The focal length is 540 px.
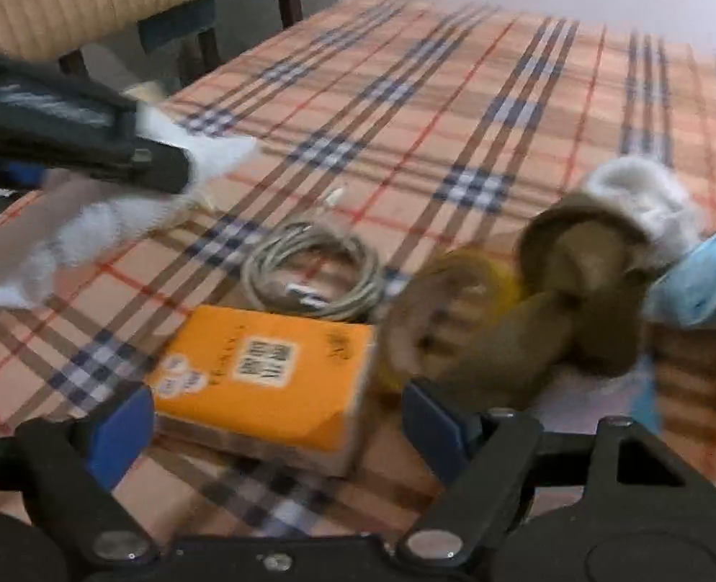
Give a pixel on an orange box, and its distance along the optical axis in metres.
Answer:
(268, 382), 0.181 metres

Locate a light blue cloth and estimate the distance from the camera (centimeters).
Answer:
(707,274), 18.9 centimeters

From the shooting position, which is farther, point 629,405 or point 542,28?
point 542,28

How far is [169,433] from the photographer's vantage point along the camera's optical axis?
18.8 cm

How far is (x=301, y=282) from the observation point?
0.829ft

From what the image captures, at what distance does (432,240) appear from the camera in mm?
270

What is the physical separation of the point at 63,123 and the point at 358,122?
260 mm

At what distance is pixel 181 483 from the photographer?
177mm

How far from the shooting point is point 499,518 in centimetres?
6.7

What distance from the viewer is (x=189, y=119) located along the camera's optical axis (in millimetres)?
371

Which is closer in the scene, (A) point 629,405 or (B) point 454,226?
(A) point 629,405

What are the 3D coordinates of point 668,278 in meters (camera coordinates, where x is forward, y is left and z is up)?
(0.197, -0.131, 0.003)

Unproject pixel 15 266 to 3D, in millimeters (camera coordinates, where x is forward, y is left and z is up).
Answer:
(171, 127, 8)

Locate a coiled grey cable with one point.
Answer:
(311,274)

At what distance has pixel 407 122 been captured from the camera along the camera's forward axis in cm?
35.6

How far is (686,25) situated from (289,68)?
822mm

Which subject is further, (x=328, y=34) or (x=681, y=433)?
(x=328, y=34)

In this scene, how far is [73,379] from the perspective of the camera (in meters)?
0.212

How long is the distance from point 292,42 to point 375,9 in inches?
5.62

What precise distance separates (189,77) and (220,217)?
1383 millimetres
